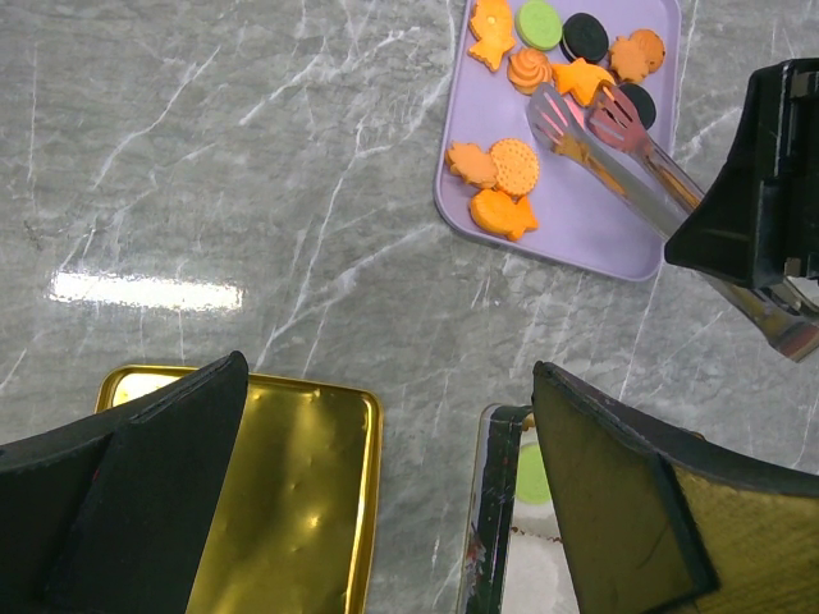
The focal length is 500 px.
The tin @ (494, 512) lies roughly 23.3 cm from the fingertips.
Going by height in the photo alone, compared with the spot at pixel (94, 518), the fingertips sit higher.
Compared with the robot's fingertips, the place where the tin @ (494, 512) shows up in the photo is lower.
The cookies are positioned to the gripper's right.
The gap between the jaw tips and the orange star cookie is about 38.7 cm.
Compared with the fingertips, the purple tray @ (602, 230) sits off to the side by 17.3 cm to the right.
